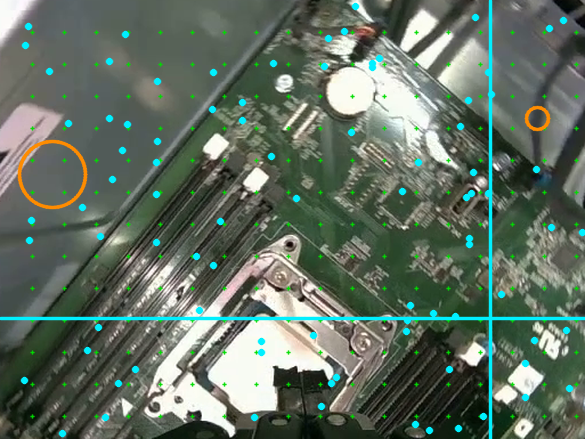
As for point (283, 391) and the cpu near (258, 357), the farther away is the cpu near (258, 357).
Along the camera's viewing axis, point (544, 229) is 209 mm out.
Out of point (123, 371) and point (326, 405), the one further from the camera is point (123, 371).
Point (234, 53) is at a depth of 172 mm.
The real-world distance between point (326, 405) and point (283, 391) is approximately 19 mm.
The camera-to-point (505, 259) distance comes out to 209 mm.
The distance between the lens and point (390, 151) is 202 mm.
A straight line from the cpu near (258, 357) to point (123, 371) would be 62 mm long.
